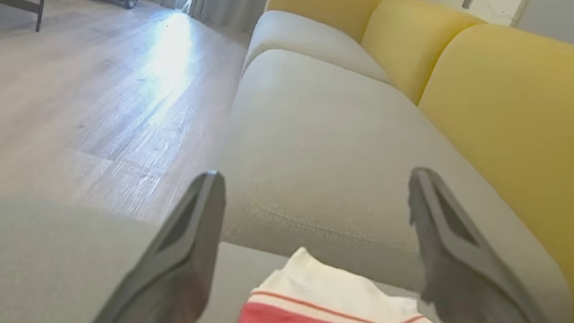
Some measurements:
**Question:** Depth-wise, the spot at (526, 89) or the spot at (31, 66): which comes first?
**Answer:** the spot at (526, 89)

**Question:** Depth estimate for the spot at (308, 111), please.
**Answer:** 37.5 inches

**Question:** How far away from the viewer does the spot at (142, 294) sit?
**Answer:** 3.0 inches

**Question:** How far off is the spot at (70, 195) from whoever took this picture?
**Answer:** 42.4 inches

**Question:** dist the spot at (31, 66) to the spot at (149, 18)?
**Answer:** 57.9 inches

**Question:** What distance separates the spot at (266, 85) from the camera?
**Answer:** 43.9 inches

**Question:** Tell me if the spot at (149, 18) is nearer to the camera than 160 inches. Write 1 for yes and 0 for no.
**Answer:** 1

